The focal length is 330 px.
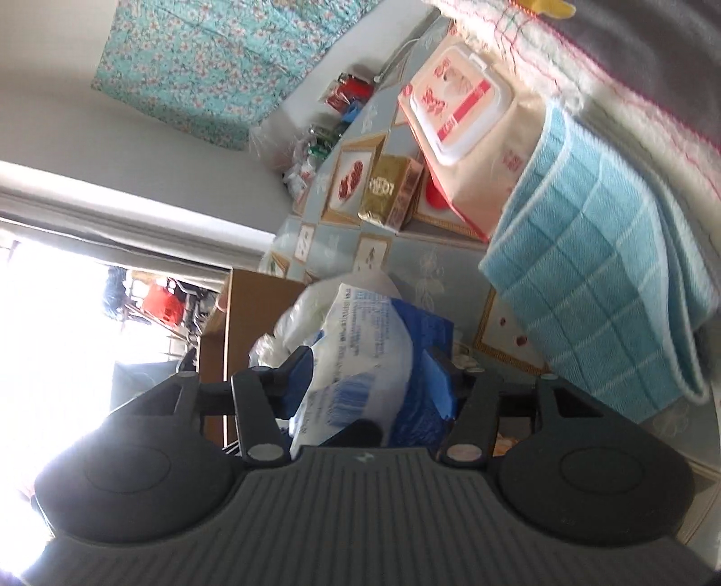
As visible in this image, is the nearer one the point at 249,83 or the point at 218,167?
the point at 249,83

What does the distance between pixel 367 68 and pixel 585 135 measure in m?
1.771

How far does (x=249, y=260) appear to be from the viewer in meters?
1.815

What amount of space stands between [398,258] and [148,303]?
232.9 cm

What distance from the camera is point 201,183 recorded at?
5.270ft

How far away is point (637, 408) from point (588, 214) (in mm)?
107

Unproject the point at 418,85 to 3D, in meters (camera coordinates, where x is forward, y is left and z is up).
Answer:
(0.272, -0.049, 0.173)

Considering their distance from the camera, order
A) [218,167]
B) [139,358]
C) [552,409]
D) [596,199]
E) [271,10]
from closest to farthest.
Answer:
1. [552,409]
2. [596,199]
3. [271,10]
4. [218,167]
5. [139,358]

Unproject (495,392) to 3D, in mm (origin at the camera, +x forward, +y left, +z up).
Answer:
(79, -33, -30)

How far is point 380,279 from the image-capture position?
1.069ft

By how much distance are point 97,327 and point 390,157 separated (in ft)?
9.384

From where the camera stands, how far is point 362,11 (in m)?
1.261

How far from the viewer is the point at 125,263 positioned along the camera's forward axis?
1477 millimetres

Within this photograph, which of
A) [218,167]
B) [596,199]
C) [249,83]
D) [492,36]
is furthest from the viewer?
[218,167]

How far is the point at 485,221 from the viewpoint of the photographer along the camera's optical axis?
22.1 centimetres

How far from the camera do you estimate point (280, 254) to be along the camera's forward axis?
26.01 inches

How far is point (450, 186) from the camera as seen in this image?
0.750 ft

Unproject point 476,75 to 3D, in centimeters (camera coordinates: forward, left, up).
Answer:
(20.9, -8.2, 14.7)

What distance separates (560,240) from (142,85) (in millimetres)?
2062

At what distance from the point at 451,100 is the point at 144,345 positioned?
113.27 inches

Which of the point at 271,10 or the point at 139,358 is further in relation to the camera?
the point at 139,358

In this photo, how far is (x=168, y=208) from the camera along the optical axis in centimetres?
145.3

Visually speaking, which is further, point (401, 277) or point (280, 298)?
point (280, 298)
